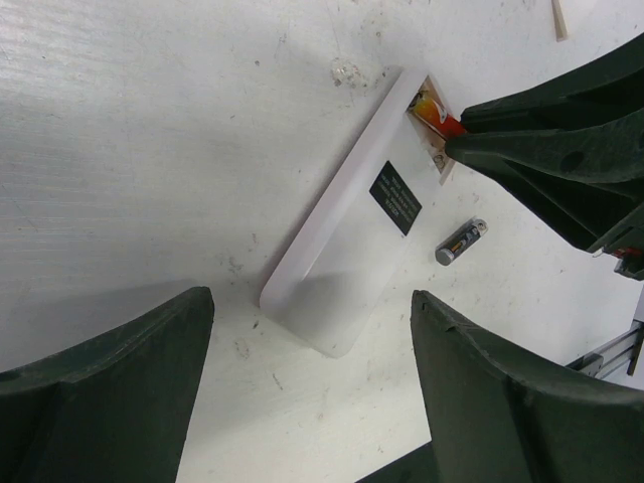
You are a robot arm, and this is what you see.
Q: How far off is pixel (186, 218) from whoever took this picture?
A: around 15.3 cm
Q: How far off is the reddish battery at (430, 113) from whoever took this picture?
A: around 19.6 cm
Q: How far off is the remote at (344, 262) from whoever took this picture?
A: around 18.4 cm
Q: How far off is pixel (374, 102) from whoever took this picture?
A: around 19.7 cm
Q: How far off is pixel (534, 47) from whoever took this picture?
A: around 27.4 cm
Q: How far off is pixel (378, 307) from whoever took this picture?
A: around 23.6 cm
